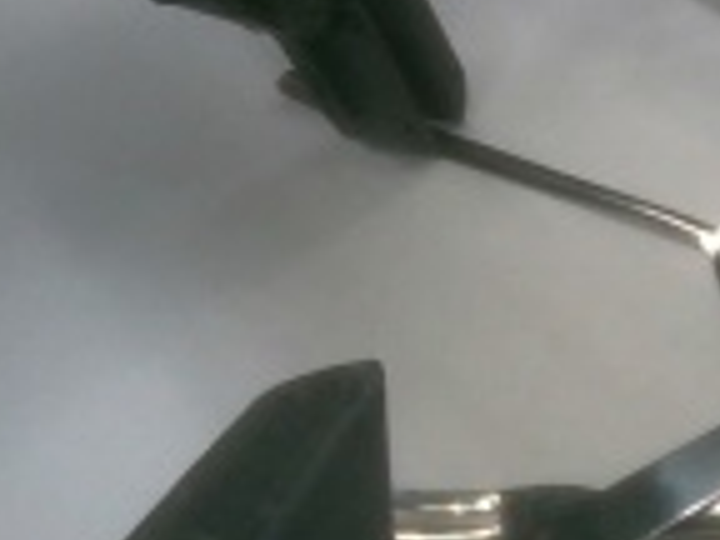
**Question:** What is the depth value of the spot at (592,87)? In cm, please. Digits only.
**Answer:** 26.9

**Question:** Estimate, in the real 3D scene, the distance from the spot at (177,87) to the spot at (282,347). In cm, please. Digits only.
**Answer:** 10.8

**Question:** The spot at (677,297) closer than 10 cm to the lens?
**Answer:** no

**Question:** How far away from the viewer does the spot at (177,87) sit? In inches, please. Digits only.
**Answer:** 12.8

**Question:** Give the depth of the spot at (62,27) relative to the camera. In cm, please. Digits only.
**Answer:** 36.4

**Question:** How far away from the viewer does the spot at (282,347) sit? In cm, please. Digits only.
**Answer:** 24.5

